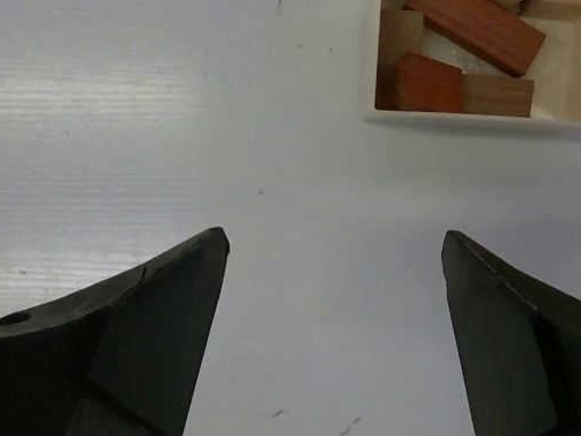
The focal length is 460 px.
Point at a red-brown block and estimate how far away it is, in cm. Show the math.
Pixel: (484, 29)
Opposite edges: (461, 45), (487, 0)
Apparent size = sqrt((487 - 461)^2 + (45 - 0)^2) = 52 px
Physical size: about 3.1 cm
Distance from the camera = focal length * physical size / apparent size = 460 * 3.1 / 52 = 27.4 cm
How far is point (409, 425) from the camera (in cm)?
32.6
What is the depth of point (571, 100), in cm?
30.8
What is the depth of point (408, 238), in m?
0.314
